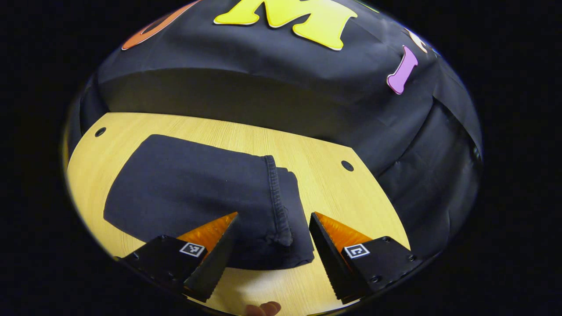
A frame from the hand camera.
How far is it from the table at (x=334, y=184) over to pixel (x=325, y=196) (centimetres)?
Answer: 6.2
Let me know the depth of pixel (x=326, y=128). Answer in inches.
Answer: 18.7
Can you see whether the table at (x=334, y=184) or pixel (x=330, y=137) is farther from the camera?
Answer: pixel (x=330, y=137)
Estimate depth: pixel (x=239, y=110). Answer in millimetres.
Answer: 374
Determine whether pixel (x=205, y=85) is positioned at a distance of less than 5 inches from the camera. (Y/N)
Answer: N
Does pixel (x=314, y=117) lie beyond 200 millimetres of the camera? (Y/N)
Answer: Y
